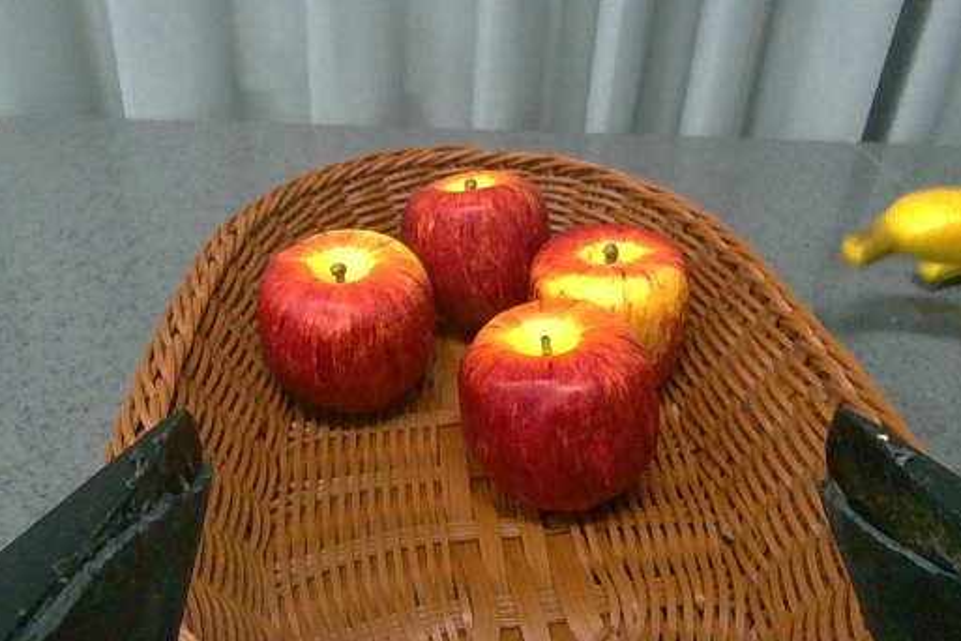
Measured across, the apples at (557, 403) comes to 6.7 centimeters.
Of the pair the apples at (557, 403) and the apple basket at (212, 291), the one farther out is the apple basket.
